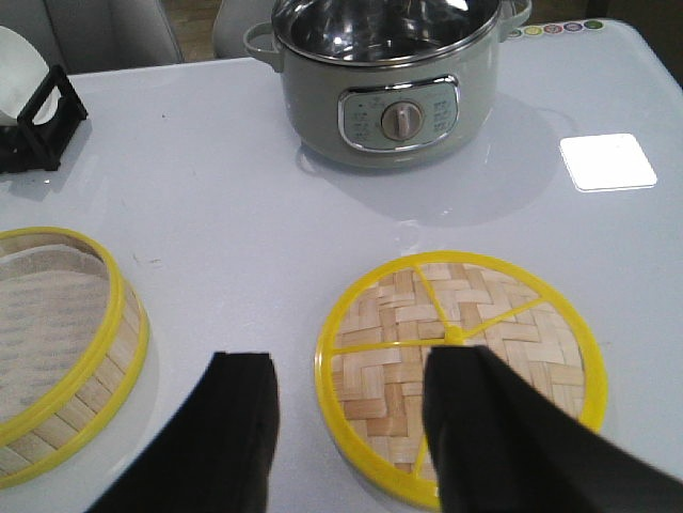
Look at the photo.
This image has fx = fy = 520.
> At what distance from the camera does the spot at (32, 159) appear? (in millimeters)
650 millimeters
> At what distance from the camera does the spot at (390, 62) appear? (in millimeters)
474 millimeters
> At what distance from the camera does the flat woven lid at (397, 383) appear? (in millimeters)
392 millimeters
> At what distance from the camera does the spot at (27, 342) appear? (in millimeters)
449 millimeters
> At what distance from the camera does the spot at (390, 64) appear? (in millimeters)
476 millimeters
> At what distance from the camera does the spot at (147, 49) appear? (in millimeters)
820 millimeters
